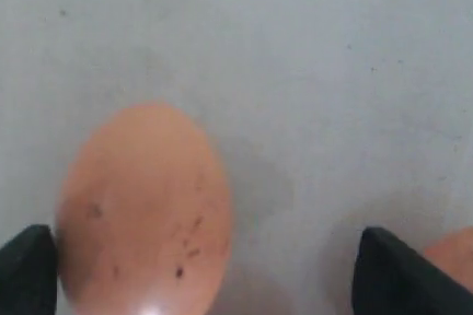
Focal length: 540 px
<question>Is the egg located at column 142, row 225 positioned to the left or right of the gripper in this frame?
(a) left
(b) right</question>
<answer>(a)</answer>
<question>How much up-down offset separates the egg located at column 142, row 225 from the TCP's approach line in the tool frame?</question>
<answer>Up by 9 mm</answer>
